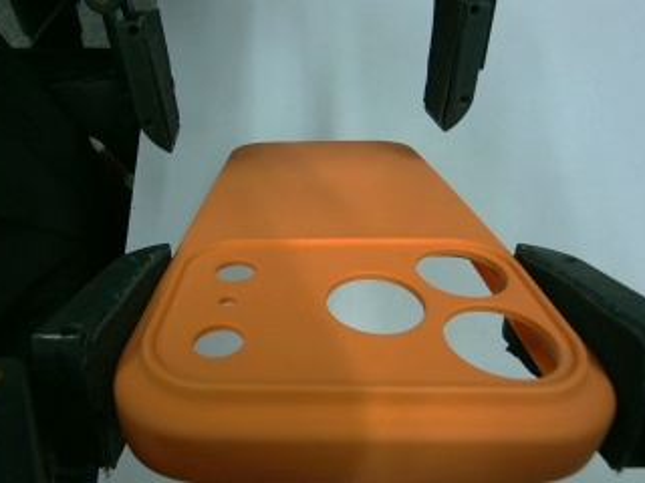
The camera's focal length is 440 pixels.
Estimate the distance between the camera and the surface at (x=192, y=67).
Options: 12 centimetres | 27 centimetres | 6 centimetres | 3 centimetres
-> 27 centimetres
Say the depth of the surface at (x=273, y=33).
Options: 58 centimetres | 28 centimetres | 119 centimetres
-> 28 centimetres
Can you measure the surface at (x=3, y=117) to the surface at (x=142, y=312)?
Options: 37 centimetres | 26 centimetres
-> 26 centimetres
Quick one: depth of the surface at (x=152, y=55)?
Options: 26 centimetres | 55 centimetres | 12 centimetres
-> 12 centimetres
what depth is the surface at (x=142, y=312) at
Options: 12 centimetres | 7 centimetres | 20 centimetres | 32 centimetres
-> 7 centimetres
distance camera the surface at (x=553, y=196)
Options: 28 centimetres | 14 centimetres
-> 28 centimetres
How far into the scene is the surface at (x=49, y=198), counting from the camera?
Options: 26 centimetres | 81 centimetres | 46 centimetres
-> 26 centimetres
